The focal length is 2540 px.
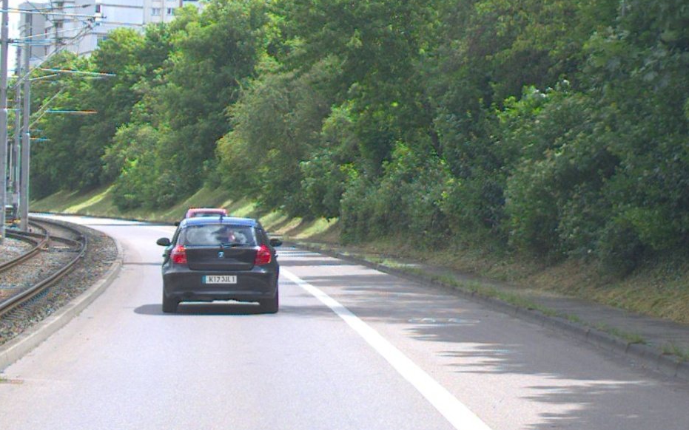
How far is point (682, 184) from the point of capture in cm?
3701

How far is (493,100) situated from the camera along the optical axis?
55556 mm

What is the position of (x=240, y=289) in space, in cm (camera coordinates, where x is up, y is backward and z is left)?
(-106, -3584, 146)

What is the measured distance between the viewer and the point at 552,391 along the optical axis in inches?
871

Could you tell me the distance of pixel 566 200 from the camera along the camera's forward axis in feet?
141

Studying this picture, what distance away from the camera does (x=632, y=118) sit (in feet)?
130

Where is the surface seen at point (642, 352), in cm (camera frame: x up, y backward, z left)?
(-149, -2751, -324)

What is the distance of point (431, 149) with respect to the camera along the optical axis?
73.1m

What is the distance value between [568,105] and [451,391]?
25.8 meters

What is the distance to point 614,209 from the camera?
40.6 meters

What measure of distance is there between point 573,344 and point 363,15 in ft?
129

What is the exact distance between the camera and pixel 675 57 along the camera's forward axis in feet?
110

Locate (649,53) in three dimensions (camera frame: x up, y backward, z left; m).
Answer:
(2.47, -39.07, -4.68)

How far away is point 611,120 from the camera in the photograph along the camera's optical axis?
140 feet

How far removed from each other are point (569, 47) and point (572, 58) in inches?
275
